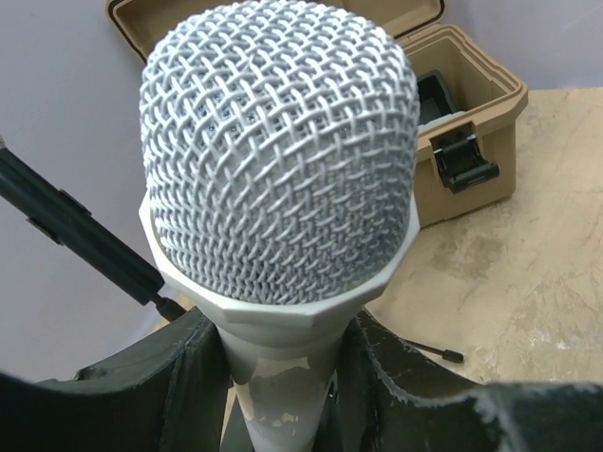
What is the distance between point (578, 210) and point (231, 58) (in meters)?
0.58

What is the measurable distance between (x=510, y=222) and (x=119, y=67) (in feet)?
2.00

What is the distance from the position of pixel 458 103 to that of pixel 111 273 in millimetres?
547

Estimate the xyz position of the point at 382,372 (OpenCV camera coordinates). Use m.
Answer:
(0.015, 0.028, 0.076)

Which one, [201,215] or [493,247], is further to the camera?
[493,247]

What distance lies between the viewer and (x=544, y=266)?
0.49m

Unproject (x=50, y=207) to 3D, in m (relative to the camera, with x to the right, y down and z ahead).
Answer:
(-0.225, -0.017, 0.367)

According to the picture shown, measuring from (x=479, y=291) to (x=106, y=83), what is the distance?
60.0 cm

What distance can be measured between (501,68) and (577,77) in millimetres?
287

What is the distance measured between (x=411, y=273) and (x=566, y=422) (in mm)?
548

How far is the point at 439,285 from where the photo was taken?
1.744 feet

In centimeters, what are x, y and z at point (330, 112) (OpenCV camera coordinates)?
(0.5, -1.9, 6.7)

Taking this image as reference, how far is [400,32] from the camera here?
622mm

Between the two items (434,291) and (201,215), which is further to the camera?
(434,291)

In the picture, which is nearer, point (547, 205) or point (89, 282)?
point (547, 205)

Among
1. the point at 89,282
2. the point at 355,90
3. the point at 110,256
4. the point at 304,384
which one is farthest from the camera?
the point at 89,282

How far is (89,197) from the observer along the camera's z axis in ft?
2.04

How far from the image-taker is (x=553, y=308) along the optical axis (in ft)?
1.48

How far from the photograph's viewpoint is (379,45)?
75mm

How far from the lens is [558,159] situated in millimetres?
579

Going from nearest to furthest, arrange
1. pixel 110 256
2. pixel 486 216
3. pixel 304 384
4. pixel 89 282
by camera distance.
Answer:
pixel 304 384 → pixel 110 256 → pixel 486 216 → pixel 89 282

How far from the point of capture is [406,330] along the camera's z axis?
0.51 meters

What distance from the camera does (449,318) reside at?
19.49 inches
